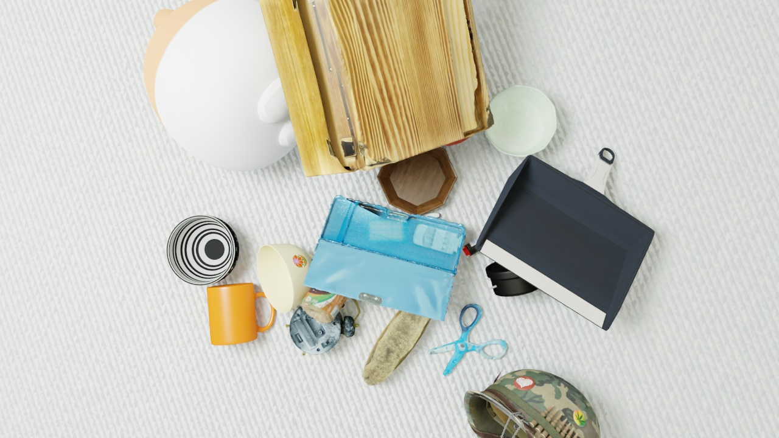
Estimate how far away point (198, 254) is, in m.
0.934
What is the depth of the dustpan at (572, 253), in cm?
88.1
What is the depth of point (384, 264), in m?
0.882
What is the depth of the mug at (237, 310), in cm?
96.1
